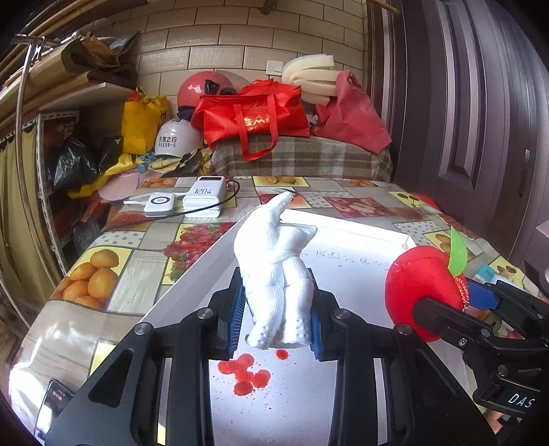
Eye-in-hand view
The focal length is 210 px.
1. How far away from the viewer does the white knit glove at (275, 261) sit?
about 9.1cm
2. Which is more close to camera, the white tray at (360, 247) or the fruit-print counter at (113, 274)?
the fruit-print counter
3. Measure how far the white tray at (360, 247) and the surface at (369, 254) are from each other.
about 1.7cm
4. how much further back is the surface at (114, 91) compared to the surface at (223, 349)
about 44.1cm
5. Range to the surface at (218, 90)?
about 68.7cm
